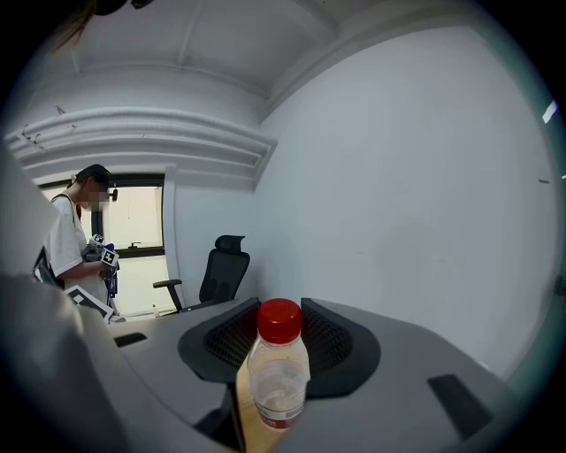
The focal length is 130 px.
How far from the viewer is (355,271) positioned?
28.90 inches

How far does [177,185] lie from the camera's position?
1.15 m

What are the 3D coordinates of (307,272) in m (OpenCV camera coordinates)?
(0.216, 0.338, 1.042)

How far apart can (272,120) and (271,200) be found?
3.119ft

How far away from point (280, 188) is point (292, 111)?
0.78 metres

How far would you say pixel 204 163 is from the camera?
4.264ft

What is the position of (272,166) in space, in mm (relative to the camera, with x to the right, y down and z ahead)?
(-80, -676, 1334)

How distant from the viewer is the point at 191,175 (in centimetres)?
122.9

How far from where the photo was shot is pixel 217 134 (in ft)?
3.48

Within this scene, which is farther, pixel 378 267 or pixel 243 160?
pixel 243 160

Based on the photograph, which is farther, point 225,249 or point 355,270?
point 225,249

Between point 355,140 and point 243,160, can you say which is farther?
point 243,160

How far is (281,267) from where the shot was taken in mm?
1296

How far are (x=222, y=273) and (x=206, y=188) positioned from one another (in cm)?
93.3

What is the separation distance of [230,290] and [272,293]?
0.60 m

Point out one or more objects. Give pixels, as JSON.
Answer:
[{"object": "bottle", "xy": [278, 372]}]

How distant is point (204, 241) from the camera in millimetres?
1356

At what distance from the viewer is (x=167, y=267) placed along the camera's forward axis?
1.12 meters
